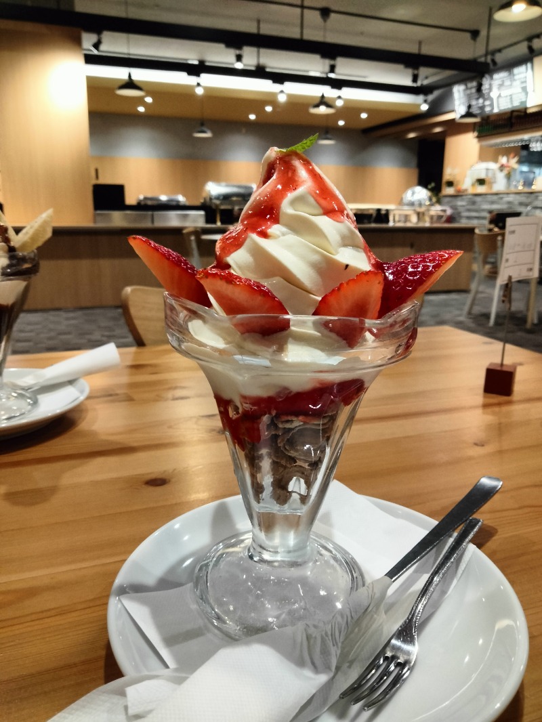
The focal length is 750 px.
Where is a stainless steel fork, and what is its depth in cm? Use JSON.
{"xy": [405, 636], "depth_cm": 32.0}
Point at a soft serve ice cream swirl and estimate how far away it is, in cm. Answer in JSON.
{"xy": [295, 234], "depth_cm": 36.4}
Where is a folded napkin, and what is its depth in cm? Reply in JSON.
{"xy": [73, 368], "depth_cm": 57.2}
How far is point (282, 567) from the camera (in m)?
0.375
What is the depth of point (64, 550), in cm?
38.3
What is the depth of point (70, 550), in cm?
38.3
